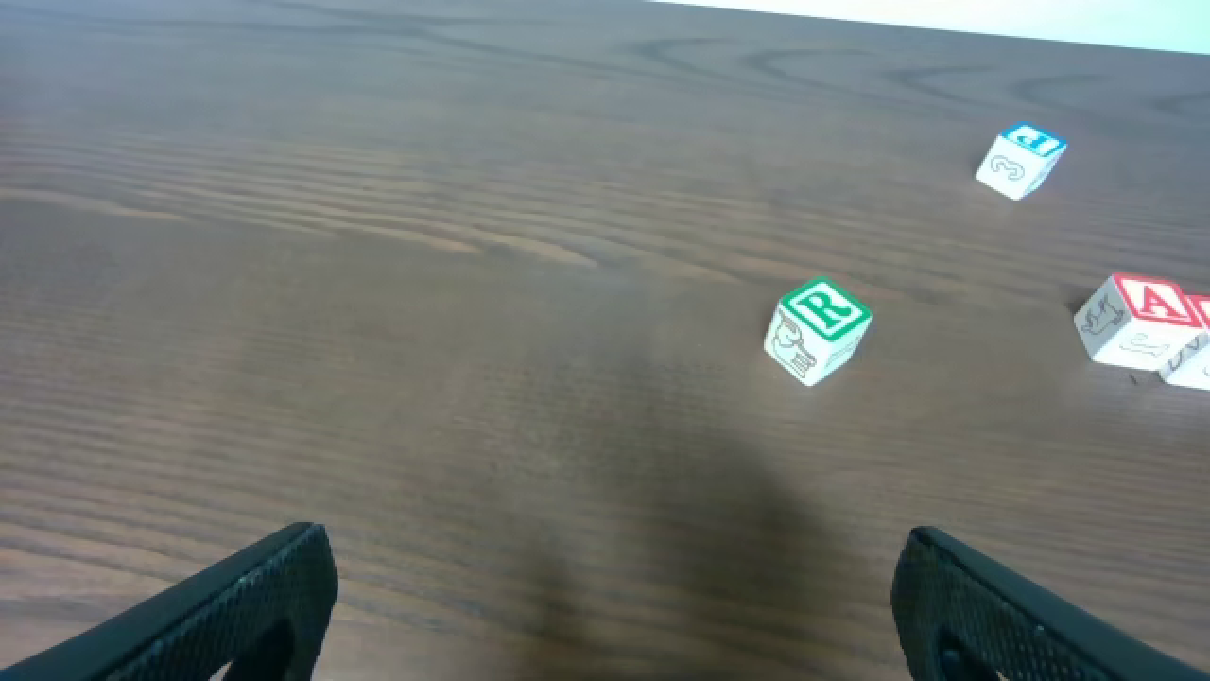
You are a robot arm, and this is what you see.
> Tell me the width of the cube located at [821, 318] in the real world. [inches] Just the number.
1.6
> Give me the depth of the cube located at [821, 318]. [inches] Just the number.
10.1
